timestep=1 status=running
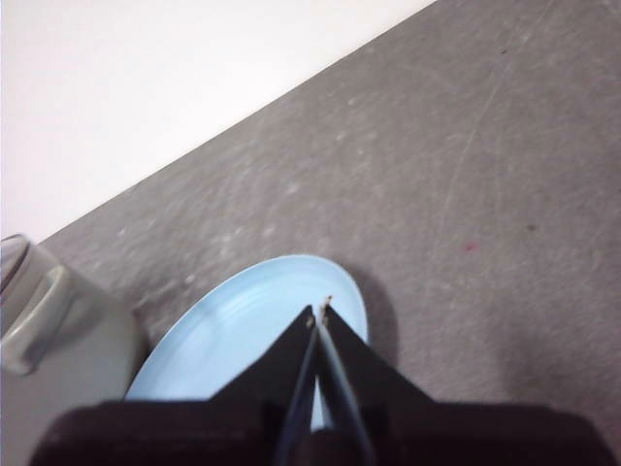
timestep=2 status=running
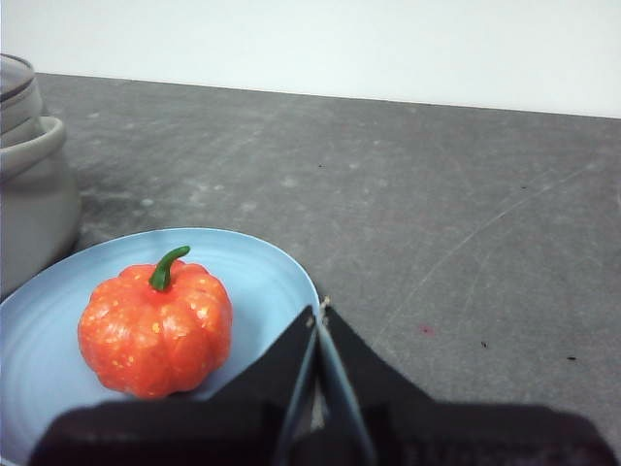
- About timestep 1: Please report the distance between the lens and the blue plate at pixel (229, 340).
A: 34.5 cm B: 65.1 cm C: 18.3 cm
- A
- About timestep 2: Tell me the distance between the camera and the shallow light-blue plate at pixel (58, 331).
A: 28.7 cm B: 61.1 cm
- A
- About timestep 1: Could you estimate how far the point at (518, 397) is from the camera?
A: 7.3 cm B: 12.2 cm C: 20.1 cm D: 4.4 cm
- C
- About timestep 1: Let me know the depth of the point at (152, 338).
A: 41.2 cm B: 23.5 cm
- A
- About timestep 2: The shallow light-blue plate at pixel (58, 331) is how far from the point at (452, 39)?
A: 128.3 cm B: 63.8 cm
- B
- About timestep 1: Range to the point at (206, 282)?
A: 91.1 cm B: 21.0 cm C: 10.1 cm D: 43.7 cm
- D
